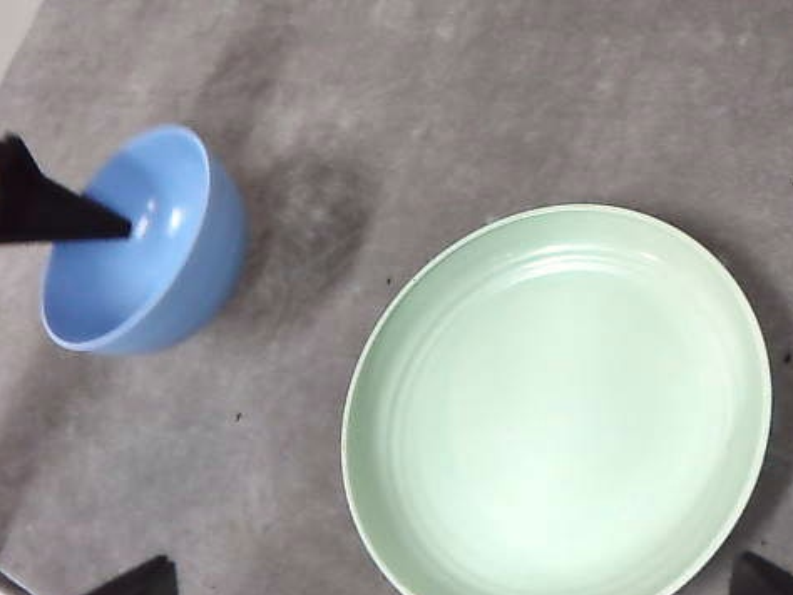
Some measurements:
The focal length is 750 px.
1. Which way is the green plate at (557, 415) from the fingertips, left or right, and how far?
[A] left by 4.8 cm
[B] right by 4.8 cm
[B] right by 4.8 cm
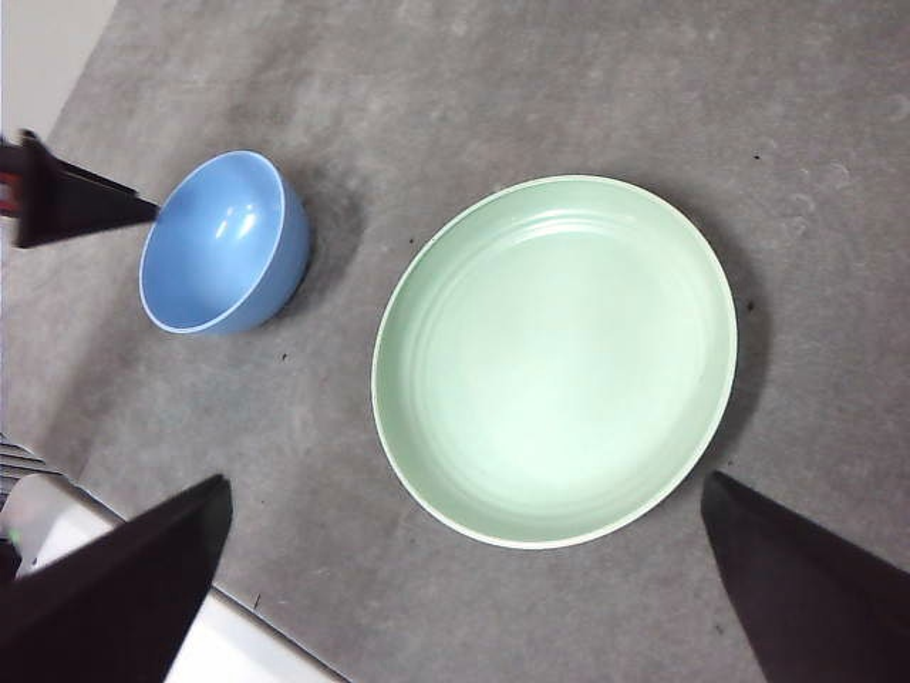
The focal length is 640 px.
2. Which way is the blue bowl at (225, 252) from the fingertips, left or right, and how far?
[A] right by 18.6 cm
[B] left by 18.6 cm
[B] left by 18.6 cm
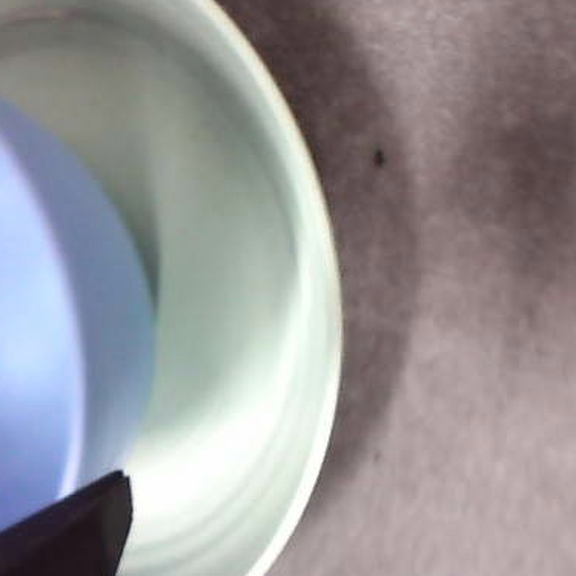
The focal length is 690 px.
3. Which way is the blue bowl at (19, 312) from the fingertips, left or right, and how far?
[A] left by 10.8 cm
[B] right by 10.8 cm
[A] left by 10.8 cm
